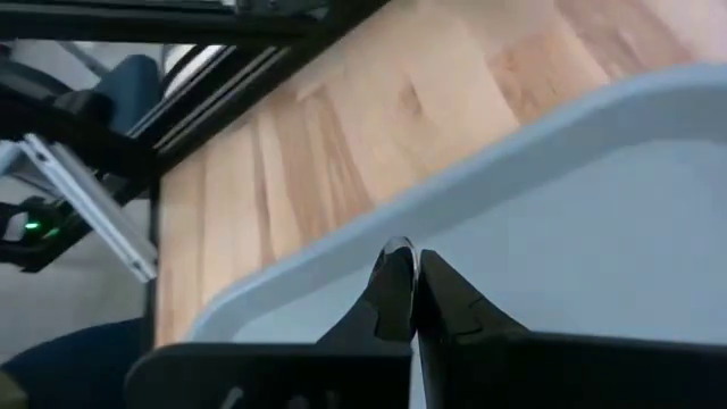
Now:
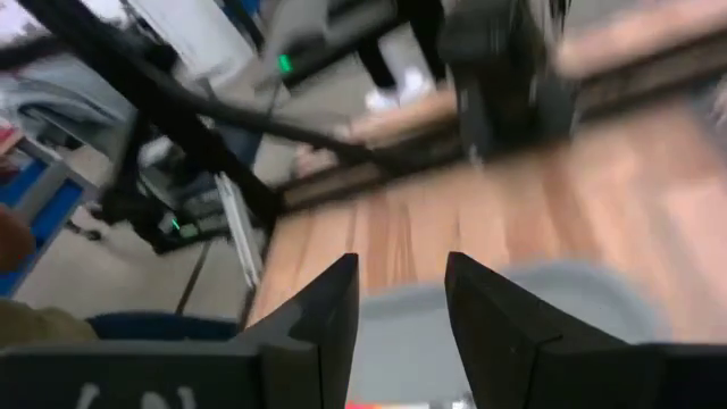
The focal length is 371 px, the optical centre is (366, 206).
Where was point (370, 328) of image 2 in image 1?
[321, 304]
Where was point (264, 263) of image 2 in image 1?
[156, 245]
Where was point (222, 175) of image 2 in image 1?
[29, 139]
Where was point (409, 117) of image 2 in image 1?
out of view
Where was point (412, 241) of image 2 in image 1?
[350, 145]
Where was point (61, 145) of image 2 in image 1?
out of view
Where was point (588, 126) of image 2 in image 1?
out of view
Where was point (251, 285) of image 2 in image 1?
[147, 281]
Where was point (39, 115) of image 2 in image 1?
out of view
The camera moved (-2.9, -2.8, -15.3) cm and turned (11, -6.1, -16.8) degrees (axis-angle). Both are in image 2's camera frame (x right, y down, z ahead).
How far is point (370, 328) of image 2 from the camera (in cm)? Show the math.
In image 1: (321, 304)
Lens distortion: small
With the camera's turn undone = (321, 304) rotated by (-11, 6.1, 16.8) degrees = (320, 370)
Shift in x = 320 - 370 = -50 px
Pixels from centre = 320 - 366 = -46 px
Depth = (focal length * move right - pixels from centre * move ahead) / shift = (371 * (-2.9) - (-46) * (-15.3)) / (-50) = (-1075.9 - 703.8) / (-50) = -1779.7 / (-50) = 35.6 cm
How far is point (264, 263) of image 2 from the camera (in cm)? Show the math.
In image 1: (156, 245)
Lens distortion: small
With the camera's turn undone = (156, 245) rotated by (-11, 6.1, 16.8) degrees = (189, 258)
Shift in x = 189 - 264 = -75 px
Pixels from centre = 189 - 366 = -177 px
Depth = (focal length * move right - pixels from centre * move ahead) / shift = (371 * (-2.9) - (-177) * (-15.3)) / (-75) = (-1075.9 - 2708.1) / (-75) = -3784 / (-75) = 50.5 cm
